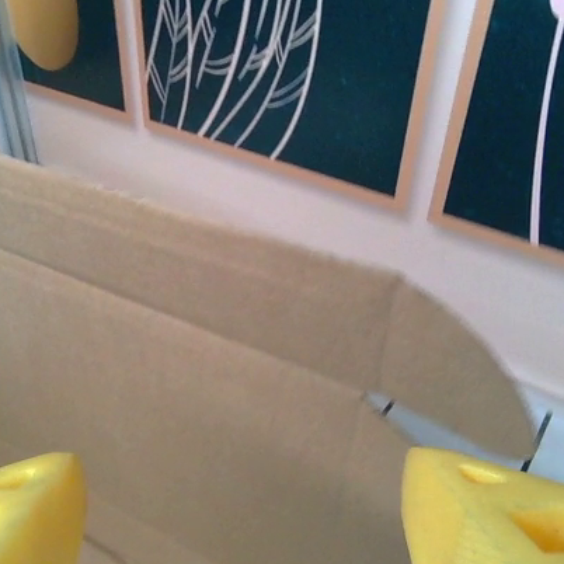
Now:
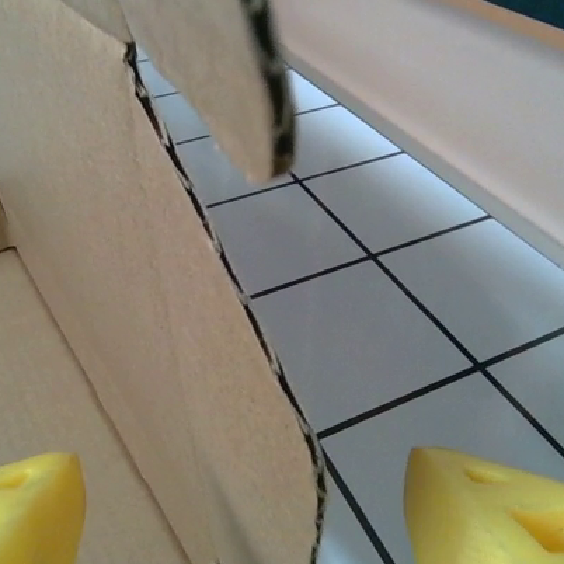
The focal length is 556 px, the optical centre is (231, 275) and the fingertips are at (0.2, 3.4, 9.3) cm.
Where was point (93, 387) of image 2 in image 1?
[118, 557]
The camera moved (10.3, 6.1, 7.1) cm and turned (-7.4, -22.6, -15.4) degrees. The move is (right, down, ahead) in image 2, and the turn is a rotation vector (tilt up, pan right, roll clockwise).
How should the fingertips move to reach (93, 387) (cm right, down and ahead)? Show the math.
In image 1: (118, 557)
Lens distortion: small
With the camera's turn undone = (118, 557) rotated by (7.4, 22.6, 15.4) degrees = (281, 458)
Disparity in x = 281 − 93 = 188 px
Pixels from centre = 281 − 231 = 50 px
Depth = (focal length × move right − pixels from centre × move ahead) ÷ disparity = (556 × 10.3 − 50 × 7.1) ÷ 188 = (5726.8 − 355) ÷ 188 = 5371.8 ÷ 188 = 28.6 cm
Right of the camera = (x − centre x) × depth ÷ focal length = (93 − 231) × 28.6 ÷ 556 = -7.1 cm
Down from the camera = (y − centre y) × depth ÷ focal length = (387 − 275) × 28.6 ÷ 556 = 5.8 cm
Offset = (right, down, depth) − fingertips = (-7.1, 5.8, 28.6) − (0.2, 3.4, 9.3) = (-7.3, 2.4, 19.3) cm
Is that point where the fingertips would close? no
